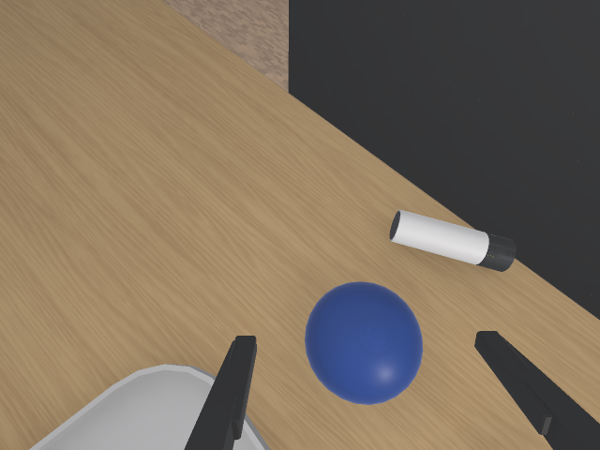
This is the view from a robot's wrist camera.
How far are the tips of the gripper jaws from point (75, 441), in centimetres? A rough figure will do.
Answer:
16 centimetres.
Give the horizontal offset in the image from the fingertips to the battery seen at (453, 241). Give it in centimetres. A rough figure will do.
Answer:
7 centimetres right.
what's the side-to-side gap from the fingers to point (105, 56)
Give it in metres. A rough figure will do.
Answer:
0.19 metres left.
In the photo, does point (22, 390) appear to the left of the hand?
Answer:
Yes.
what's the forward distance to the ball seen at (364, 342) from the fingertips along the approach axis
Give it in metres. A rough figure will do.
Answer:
0.01 metres.
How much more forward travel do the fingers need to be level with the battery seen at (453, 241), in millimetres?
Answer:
78 millimetres.
